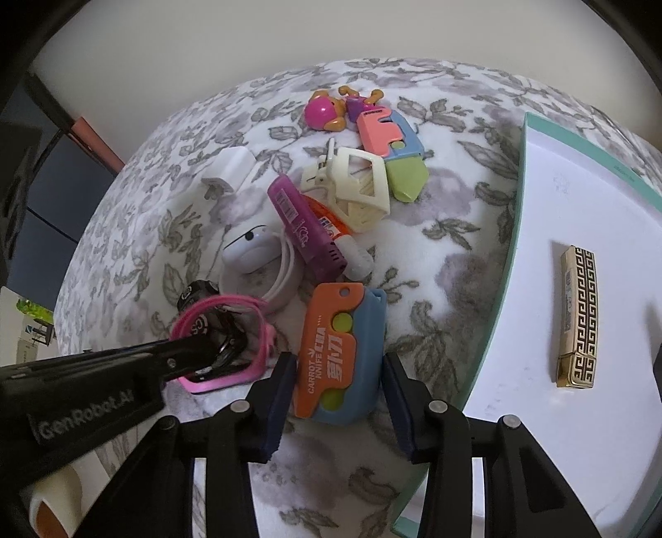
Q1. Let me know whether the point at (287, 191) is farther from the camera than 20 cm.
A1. no

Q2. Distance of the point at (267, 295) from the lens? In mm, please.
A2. 145 mm

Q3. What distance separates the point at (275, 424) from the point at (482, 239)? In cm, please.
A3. 14.9 cm

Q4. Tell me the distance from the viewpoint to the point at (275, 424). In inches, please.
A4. 3.0 in

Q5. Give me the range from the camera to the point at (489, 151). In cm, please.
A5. 15.8 cm

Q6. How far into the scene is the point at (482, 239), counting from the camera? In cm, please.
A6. 13.8 cm

